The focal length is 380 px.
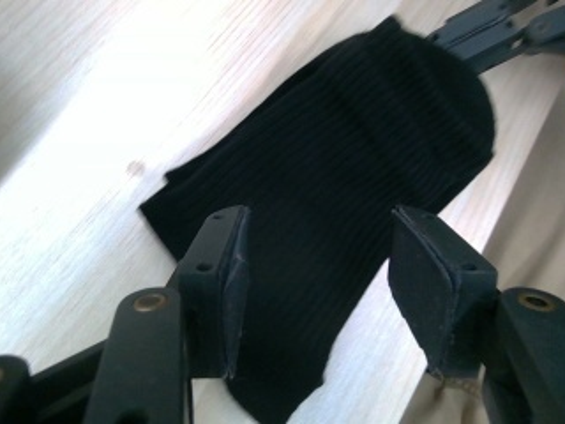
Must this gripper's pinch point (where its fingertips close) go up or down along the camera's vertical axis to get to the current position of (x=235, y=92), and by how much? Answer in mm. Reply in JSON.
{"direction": "up", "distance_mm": 55}

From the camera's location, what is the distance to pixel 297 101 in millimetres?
152

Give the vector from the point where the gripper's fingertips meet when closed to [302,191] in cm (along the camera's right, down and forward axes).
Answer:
(-0.2, -1.4, 3.7)

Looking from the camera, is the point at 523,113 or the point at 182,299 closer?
the point at 182,299

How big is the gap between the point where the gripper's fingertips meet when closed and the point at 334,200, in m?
0.045

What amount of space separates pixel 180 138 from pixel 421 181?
4.00 inches

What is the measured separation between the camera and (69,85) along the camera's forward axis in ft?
0.439

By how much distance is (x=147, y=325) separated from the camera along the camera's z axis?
6.3cm

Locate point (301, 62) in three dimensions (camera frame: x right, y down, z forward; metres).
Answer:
(0.008, -0.065, 0.166)

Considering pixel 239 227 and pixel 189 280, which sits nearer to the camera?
pixel 189 280

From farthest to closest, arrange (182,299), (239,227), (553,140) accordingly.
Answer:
(553,140) → (239,227) → (182,299)

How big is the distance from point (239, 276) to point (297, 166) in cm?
7.3

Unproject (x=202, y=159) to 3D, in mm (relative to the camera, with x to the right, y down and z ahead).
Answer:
(-31, -20, 147)

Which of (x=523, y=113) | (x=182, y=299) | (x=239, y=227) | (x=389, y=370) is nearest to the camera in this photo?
(x=182, y=299)

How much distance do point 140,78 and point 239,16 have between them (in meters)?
0.050

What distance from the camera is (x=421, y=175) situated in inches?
6.51

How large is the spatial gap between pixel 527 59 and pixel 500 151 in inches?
2.42

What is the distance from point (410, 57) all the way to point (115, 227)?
137 millimetres

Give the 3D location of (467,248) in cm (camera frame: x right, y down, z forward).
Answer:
(3.8, 0.7, 7.8)

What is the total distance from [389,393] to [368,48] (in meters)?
0.148

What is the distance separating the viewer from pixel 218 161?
143mm

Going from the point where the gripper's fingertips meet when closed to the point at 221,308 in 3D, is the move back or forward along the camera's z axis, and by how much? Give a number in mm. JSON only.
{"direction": "back", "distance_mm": 40}

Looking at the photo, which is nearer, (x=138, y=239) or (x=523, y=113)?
(x=138, y=239)

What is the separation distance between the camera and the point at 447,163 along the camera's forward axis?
0.170m

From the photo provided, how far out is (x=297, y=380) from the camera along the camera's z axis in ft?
0.485

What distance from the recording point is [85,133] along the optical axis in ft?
0.439

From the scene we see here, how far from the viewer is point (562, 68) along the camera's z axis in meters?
0.225
